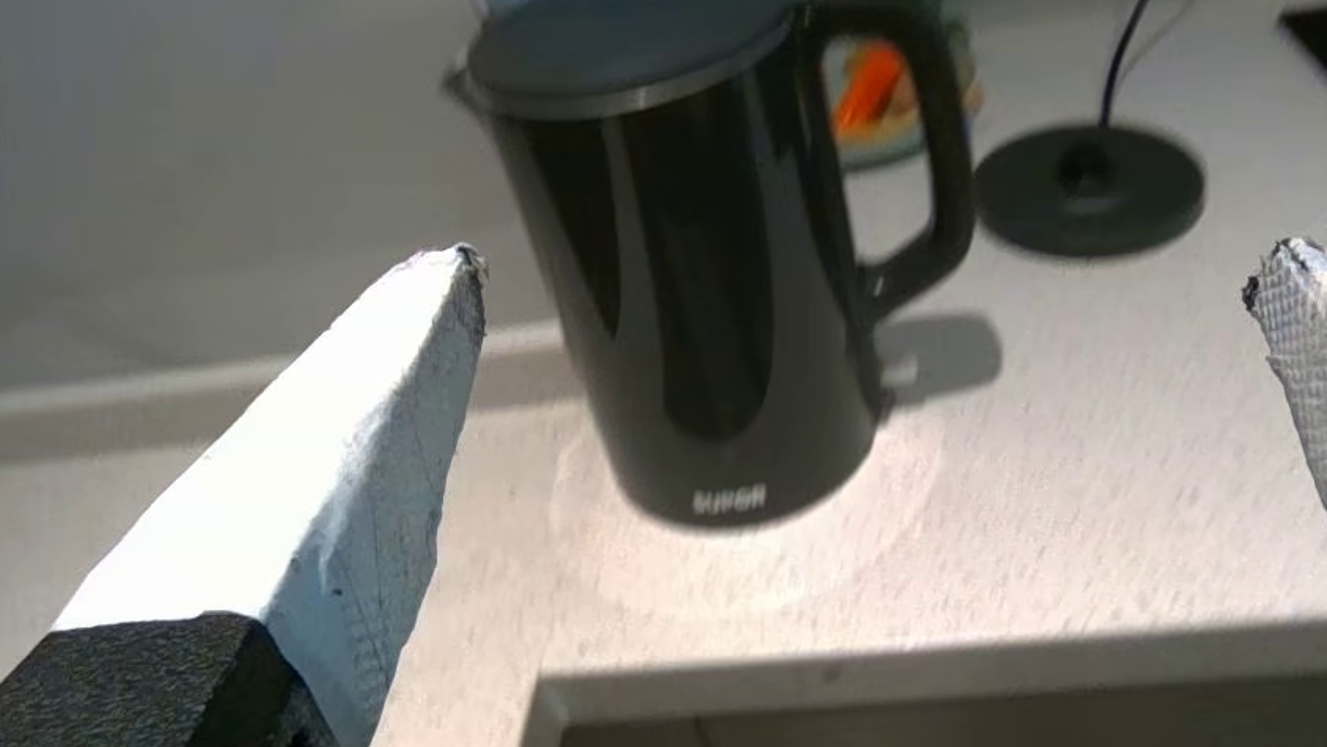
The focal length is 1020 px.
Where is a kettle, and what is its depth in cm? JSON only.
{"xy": [643, 90], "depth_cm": 35.7}
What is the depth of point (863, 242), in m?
0.65
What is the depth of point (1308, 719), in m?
0.45
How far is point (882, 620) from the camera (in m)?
0.43
